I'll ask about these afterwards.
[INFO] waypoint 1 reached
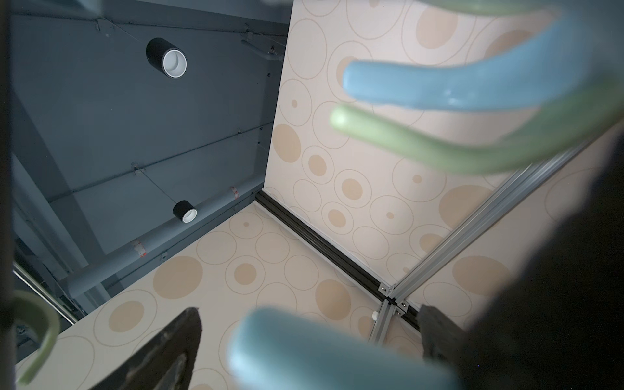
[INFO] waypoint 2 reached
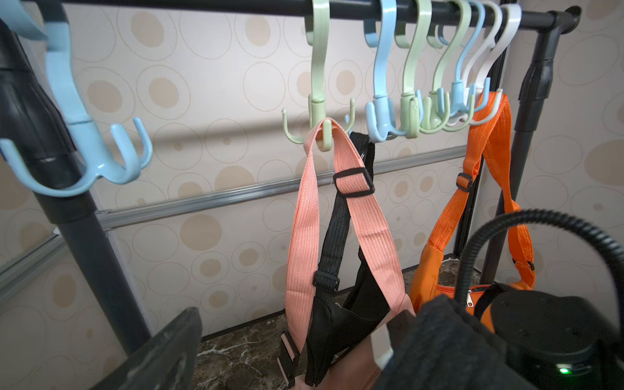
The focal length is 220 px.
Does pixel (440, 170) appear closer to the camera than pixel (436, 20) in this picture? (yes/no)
No.

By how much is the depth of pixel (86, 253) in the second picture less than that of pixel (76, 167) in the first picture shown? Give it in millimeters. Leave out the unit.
1808

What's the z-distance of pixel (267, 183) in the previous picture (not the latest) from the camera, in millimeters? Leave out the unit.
725

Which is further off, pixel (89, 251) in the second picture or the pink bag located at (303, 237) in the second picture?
pink bag located at (303, 237) in the second picture

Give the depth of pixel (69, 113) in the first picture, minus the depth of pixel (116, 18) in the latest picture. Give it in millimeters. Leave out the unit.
1344

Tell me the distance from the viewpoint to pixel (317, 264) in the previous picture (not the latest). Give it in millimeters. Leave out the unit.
666

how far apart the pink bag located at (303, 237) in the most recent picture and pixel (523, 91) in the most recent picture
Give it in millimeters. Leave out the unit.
393

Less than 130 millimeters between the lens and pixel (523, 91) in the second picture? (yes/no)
No.

